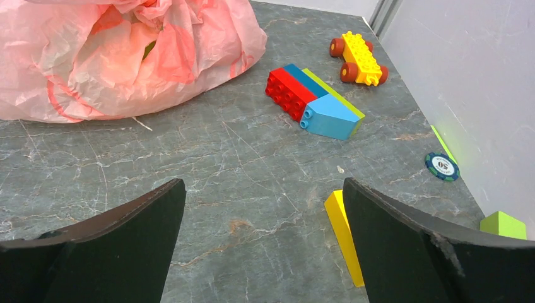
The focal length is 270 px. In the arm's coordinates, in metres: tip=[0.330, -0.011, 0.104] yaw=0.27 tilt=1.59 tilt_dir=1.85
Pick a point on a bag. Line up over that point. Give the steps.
Bag: pixel (106, 59)
Spot straight below the gripper: (244, 248)
Offset right in the picture ≈ -0.136 m
Offset up in the picture ≈ 0.131 m
Picture right, in the arm's axes = (cos(yaw), sin(yaw)) = (cos(0.27), sin(0.27)) = (0.964, 0.267)
Picture up, in the arm's axes = (-sin(yaw), cos(yaw)) = (-0.267, 0.964)
Move = offset right × picture right + offset up × picture up = -0.136 × (0.964, 0.267) + 0.131 × (-0.267, 0.964) = (-0.166, 0.090) m
Goal = tip + move = (0.330, -0.011) + (-0.166, 0.090) = (0.164, 0.079) m
Distance to move = √((-0.166)² + 0.090²) = 0.189 m
Lined up already (within 0.02 m)? 0.189 ≥ 0.02, so no
